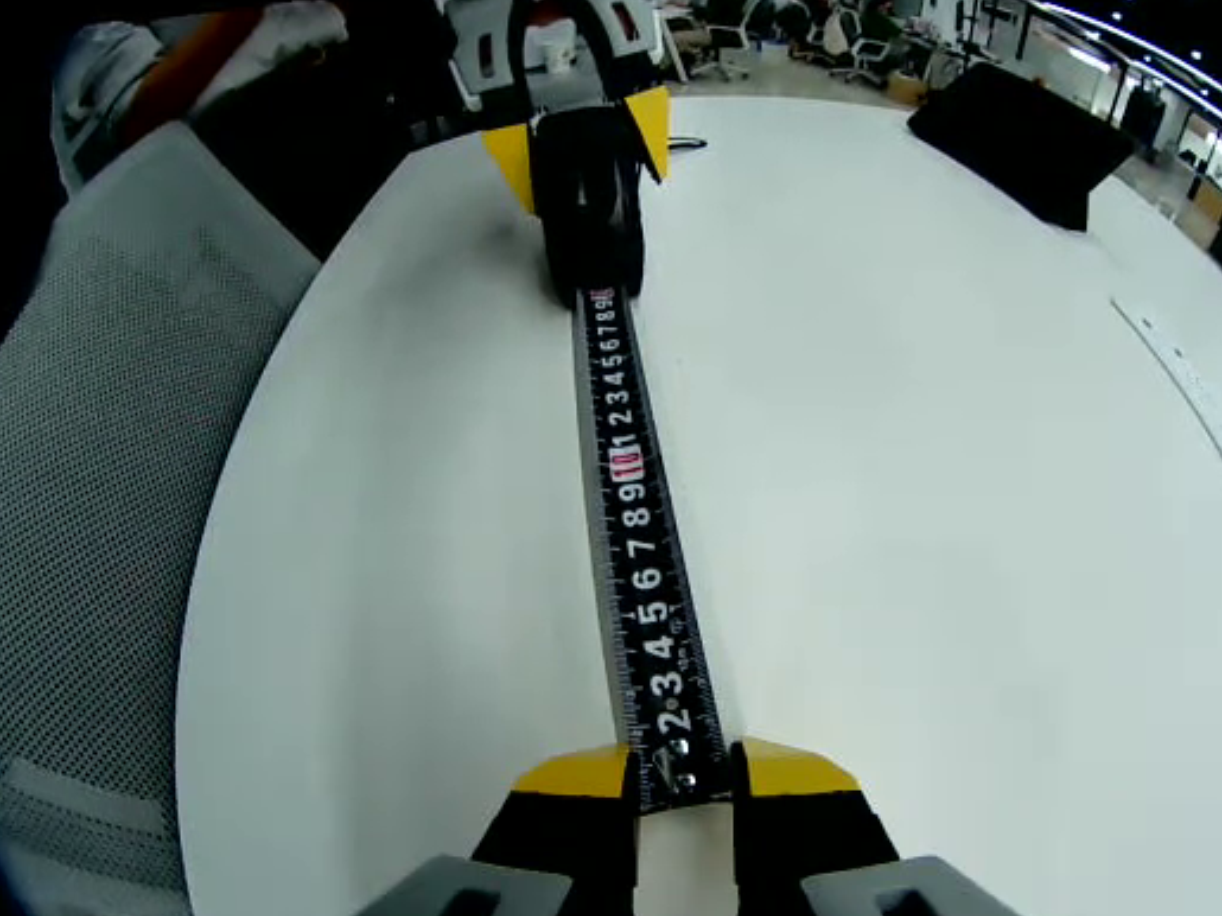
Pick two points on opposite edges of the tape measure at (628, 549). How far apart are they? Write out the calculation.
Real size ≈ 2.5 cm
Endpoints: (593, 557), (677, 539)
Apparent size = √((677 - 593)² + (557 - 539)²) = 86 px
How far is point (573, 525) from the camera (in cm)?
16.1
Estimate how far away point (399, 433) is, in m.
0.187
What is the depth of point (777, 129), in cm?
37.4
